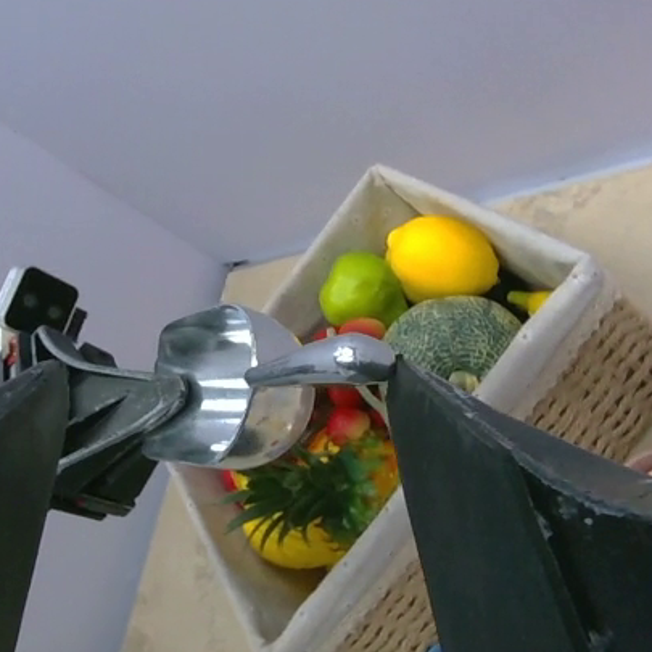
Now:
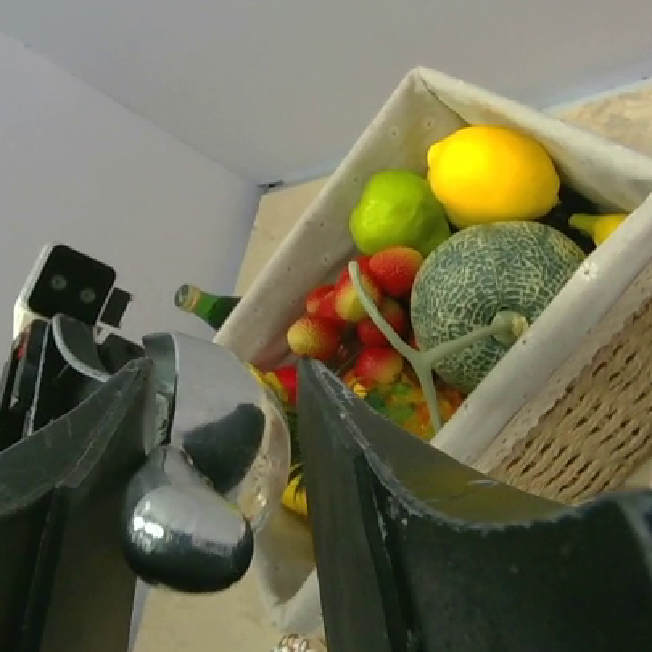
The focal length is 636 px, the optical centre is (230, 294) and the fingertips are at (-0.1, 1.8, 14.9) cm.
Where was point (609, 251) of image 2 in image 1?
[540, 319]
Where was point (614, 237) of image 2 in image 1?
[543, 308]
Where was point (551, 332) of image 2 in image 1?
[498, 386]
